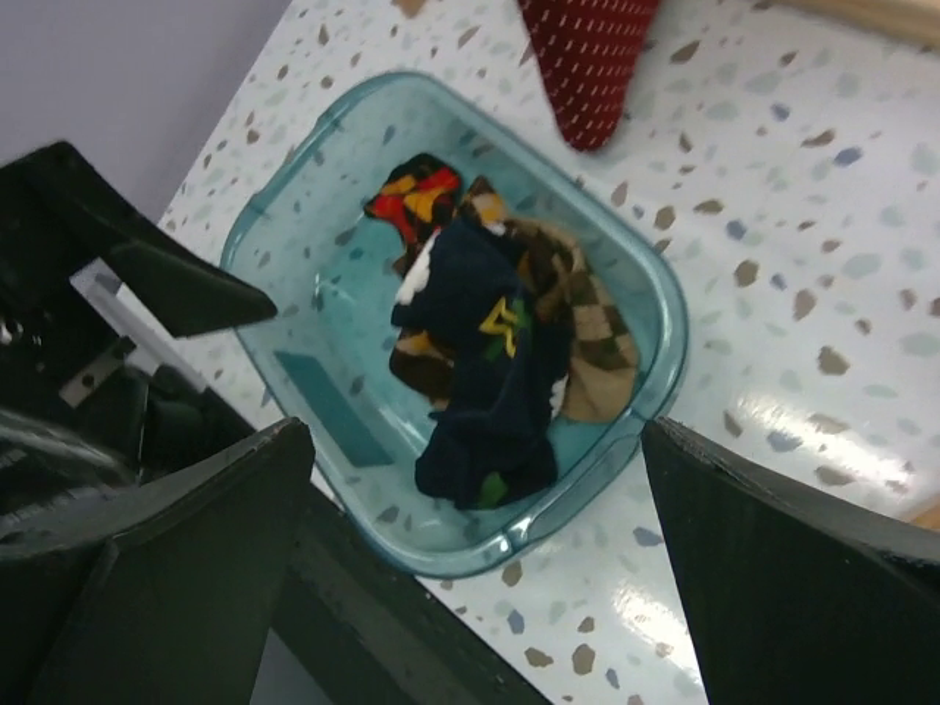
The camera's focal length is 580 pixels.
For alignment with the red dotted garment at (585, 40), would you move the gripper left or right?
Right.
How far past the fingertips, in the pointing direction, is the red dotted garment? A rough figure will do.
About 31 cm.
